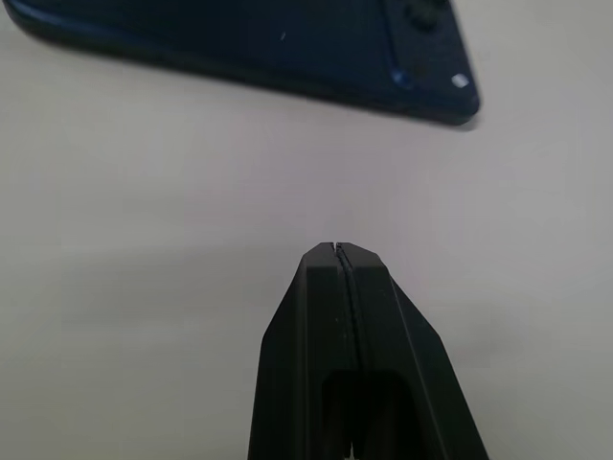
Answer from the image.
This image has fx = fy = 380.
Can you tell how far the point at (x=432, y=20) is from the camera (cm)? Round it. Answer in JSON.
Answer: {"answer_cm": 17}
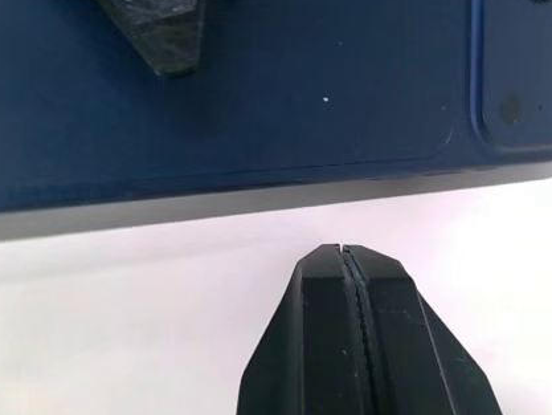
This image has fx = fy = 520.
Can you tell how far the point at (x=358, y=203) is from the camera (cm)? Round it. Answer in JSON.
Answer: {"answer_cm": 12}
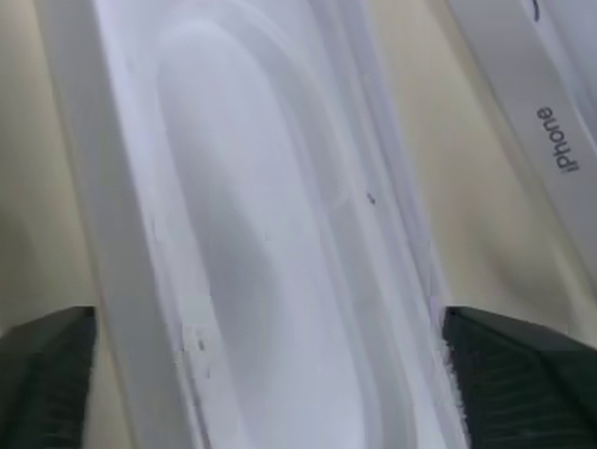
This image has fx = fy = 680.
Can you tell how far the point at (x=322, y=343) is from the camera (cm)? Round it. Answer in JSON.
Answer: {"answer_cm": 16}
